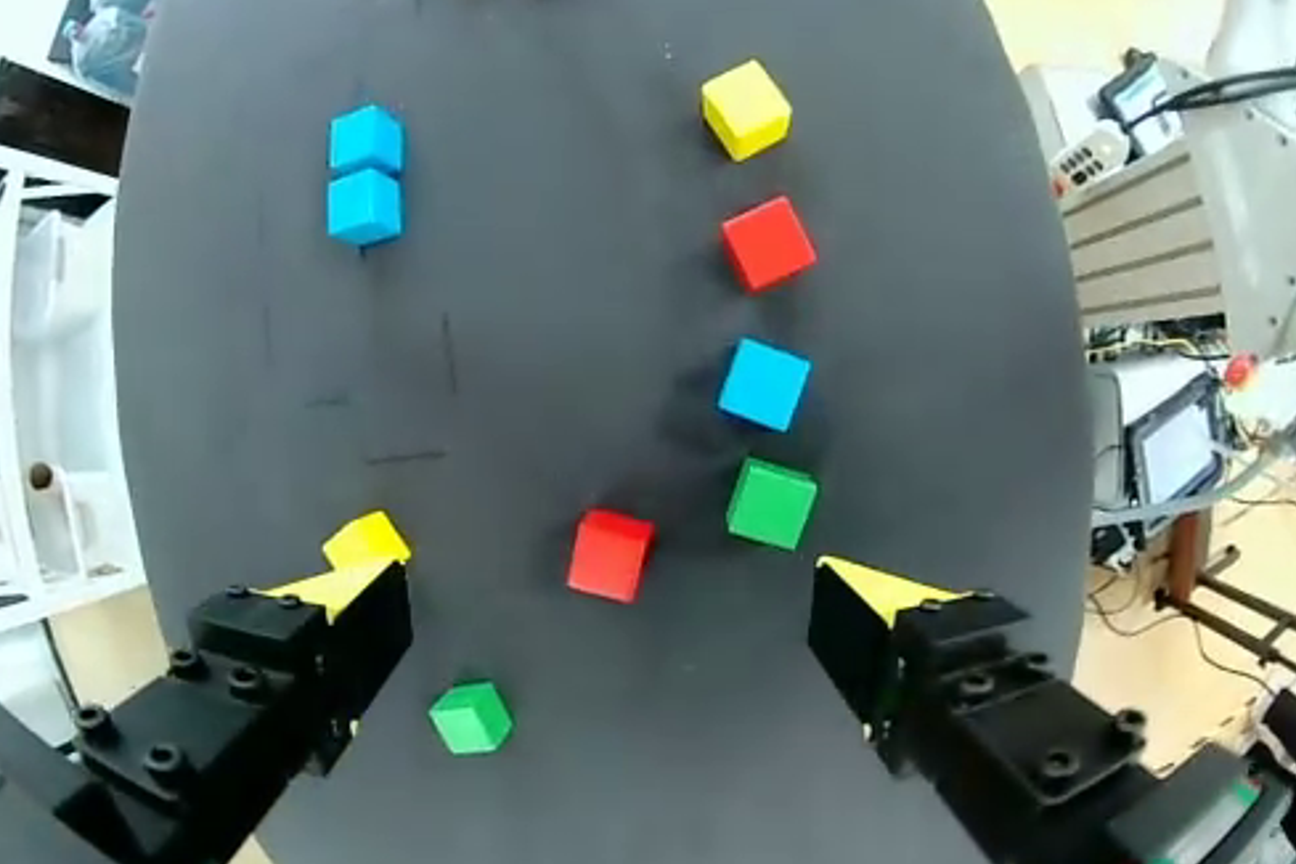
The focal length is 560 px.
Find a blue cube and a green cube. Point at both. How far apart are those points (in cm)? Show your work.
Blue cube: at (767, 377), depth ≈ 21.7 cm
Green cube: at (772, 502), depth ≈ 21.6 cm
Difference across the image ≈ 5.1 cm
Depth difference = 21.7 − 21.6 = 0.1 cm
Straight-line distance = √(difference across the image² + depth difference²) = √(5.1² + 0.1²) = 5.1 cm
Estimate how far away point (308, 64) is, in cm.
30.4
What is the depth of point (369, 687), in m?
0.086
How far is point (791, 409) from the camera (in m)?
0.215
